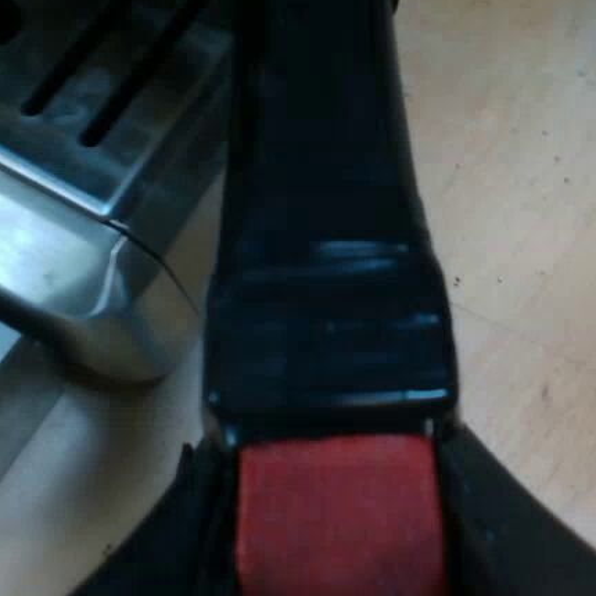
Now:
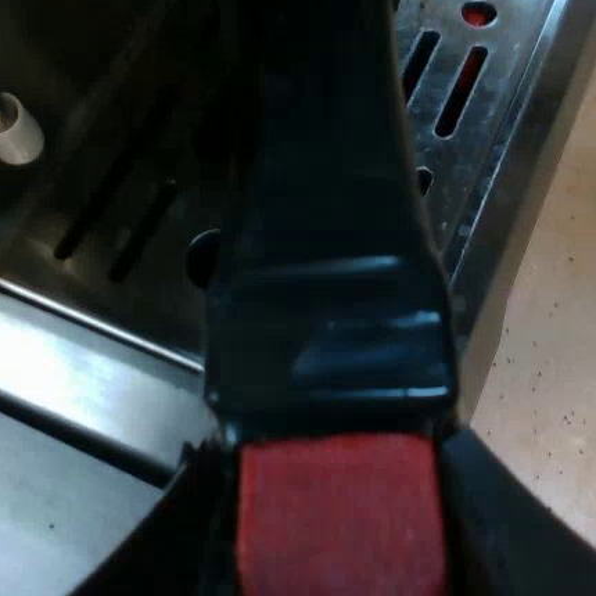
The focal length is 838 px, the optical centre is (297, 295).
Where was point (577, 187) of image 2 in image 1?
[431, 20]
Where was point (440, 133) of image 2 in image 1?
out of view
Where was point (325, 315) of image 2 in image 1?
moved
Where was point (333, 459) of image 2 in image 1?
moved
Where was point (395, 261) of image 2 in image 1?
moved
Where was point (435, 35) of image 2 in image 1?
out of view
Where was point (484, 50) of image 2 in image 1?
out of view
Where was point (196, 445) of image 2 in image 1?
on the gripper
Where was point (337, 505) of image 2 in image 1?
moved
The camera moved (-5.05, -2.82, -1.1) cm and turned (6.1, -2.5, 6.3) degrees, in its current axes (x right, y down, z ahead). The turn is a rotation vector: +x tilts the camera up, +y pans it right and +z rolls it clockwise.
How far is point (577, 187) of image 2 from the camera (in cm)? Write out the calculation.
Match in image 1: (431, 20)
Lens distortion: small
With the camera's turn undone = (431, 20) rotated by (-6.1, 2.5, -6.3) degrees = (439, 100)
Disparity in x = 439 - 577 = -138 px
Pixels from centre = 439 - 297 = 142 px
Depth = (focal length · move right - pixels from centre · move ahead) / disparity = (838 · (-5.05) - 142 · (-1.1)) / (-138) = (-4231.9 - (-156.2)) / (-138) = -4075.7 / (-138) = 29.5 cm
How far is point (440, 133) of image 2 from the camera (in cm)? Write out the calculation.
Match in image 1: out of view, so can't triangulate
Depth by eye ≈ 24.3 cm
